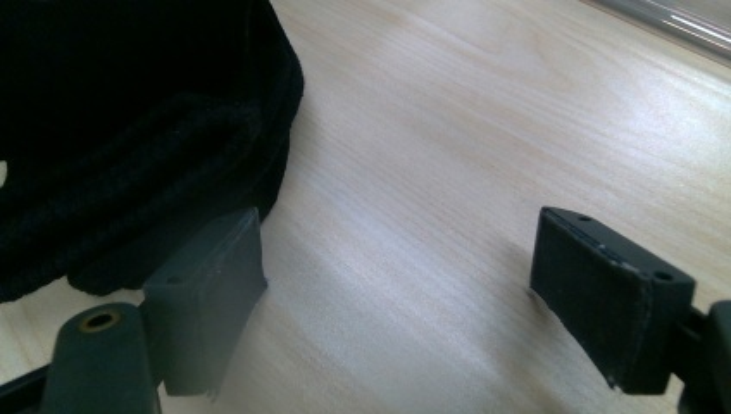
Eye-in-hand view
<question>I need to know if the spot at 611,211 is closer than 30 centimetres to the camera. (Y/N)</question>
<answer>Y</answer>
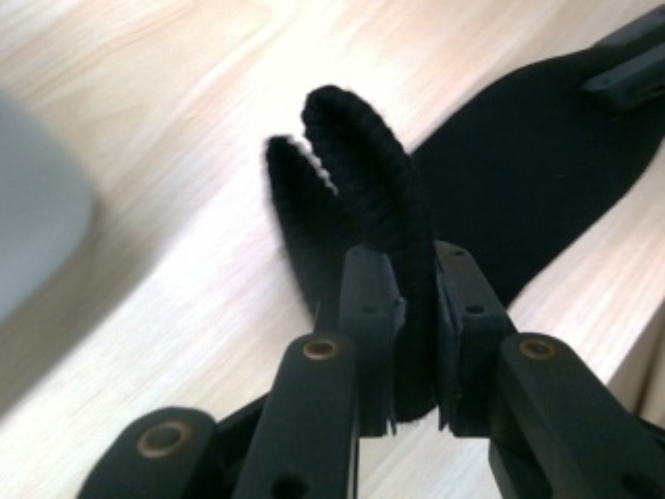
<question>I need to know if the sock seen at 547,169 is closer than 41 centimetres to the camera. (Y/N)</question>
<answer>Y</answer>
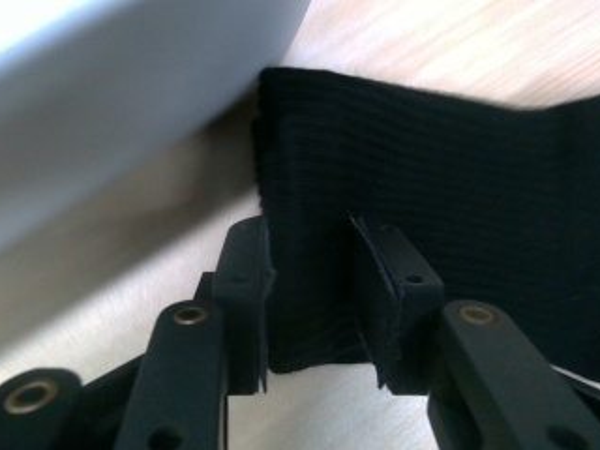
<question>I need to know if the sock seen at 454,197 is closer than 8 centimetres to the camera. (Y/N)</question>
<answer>N</answer>
